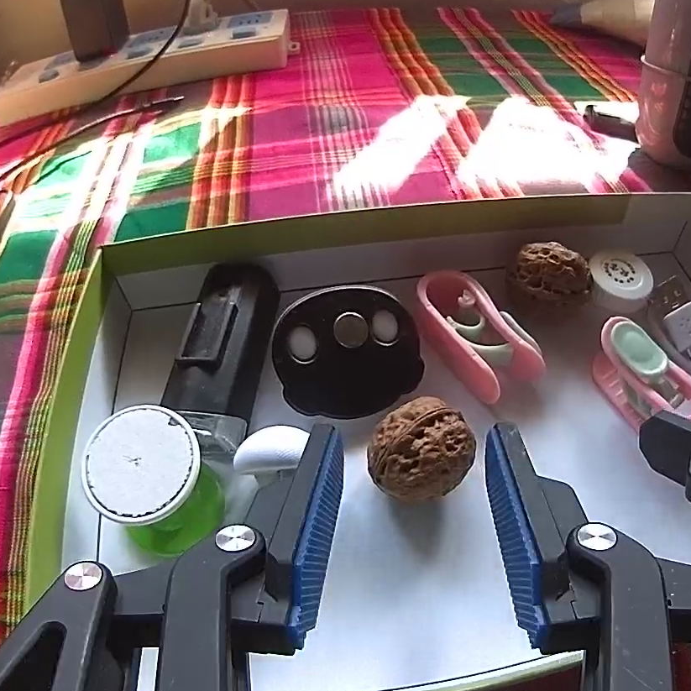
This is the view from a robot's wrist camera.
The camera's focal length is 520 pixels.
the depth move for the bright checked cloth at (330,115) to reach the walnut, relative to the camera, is closer
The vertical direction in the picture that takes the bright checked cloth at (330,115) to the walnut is down.
